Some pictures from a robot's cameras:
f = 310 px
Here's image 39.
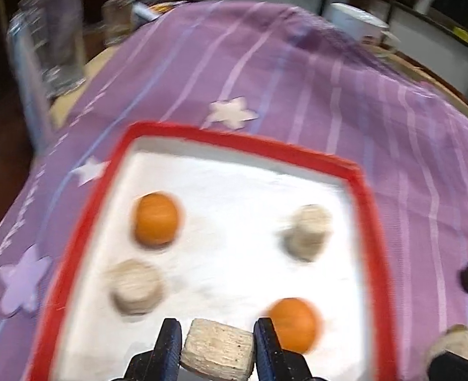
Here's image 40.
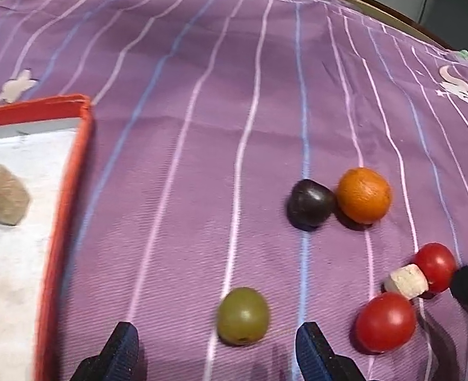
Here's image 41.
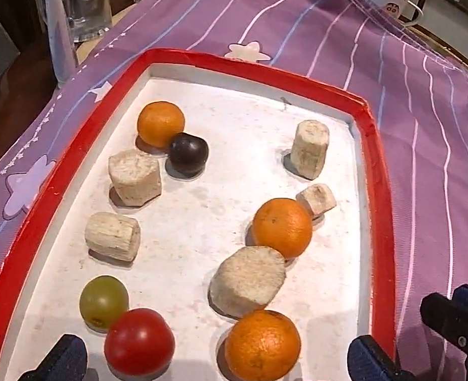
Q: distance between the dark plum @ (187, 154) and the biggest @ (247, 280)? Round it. 9 cm.
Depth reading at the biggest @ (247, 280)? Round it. 14 cm.
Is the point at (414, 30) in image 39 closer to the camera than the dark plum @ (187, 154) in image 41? No.
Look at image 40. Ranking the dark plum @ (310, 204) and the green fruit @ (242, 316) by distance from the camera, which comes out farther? The dark plum.
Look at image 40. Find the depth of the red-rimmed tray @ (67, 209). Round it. 15 cm.
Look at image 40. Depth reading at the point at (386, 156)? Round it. 23 cm.
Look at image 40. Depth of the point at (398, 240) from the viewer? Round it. 19 cm.
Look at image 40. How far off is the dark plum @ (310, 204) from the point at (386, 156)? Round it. 11 cm.
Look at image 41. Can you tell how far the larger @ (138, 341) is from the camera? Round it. 12 cm.
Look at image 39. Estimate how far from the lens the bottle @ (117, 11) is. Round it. 45 cm.
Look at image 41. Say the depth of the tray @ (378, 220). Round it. 19 cm.
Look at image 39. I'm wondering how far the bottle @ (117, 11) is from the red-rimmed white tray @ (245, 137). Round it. 40 cm.
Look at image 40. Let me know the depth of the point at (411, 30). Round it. 54 cm.
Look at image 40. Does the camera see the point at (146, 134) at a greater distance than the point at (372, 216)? Yes.
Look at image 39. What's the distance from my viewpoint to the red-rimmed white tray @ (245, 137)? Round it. 26 cm.
